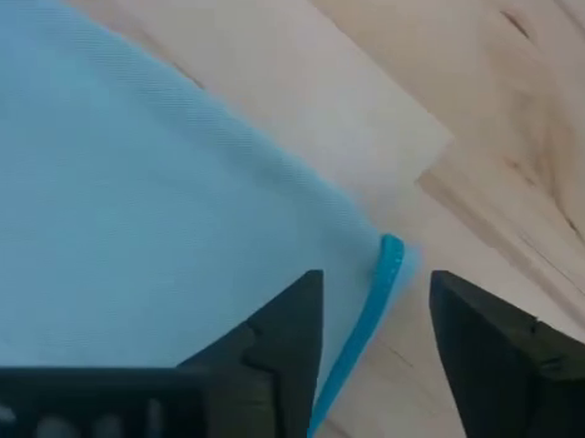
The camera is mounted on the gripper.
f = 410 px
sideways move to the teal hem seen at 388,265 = right: 0.6 centimeters
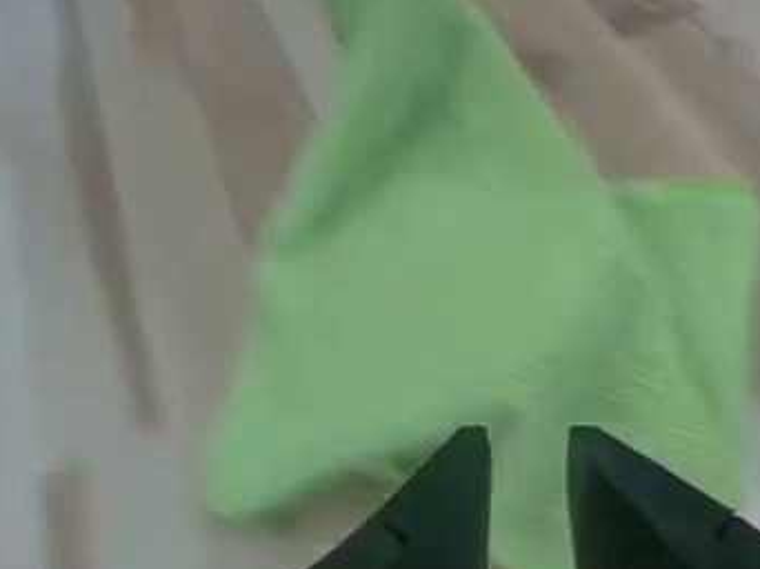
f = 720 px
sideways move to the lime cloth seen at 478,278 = left: 0.4 centimeters
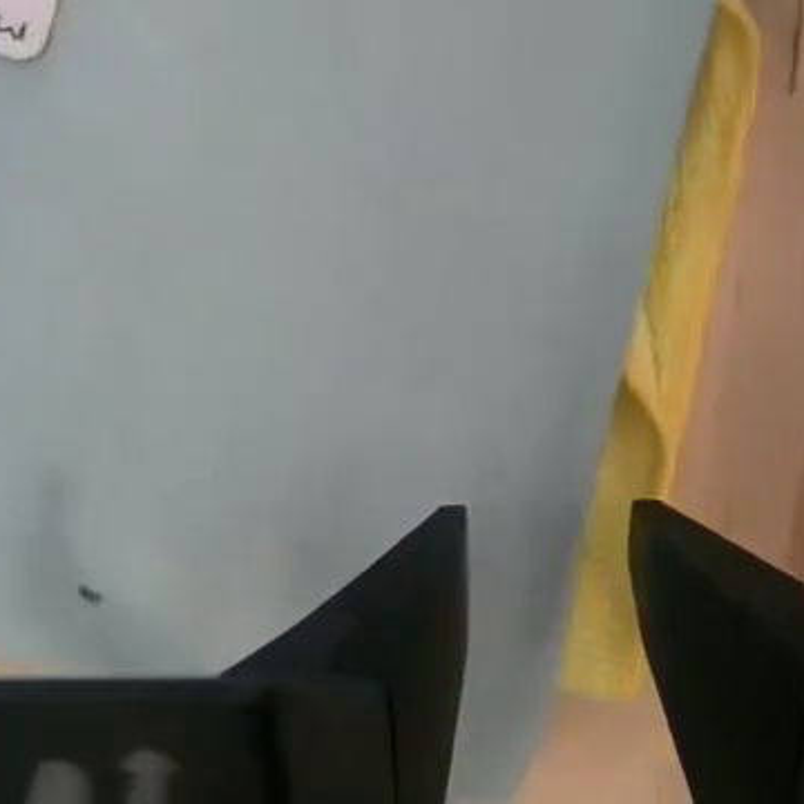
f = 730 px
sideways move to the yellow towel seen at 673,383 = right: 2.6 centimeters
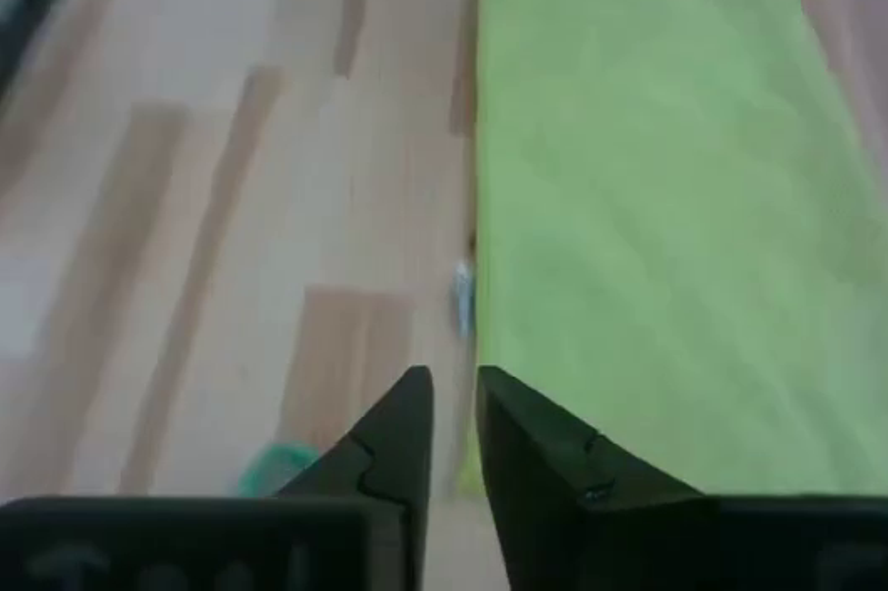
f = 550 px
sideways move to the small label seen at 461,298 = right: 1.0 centimeters
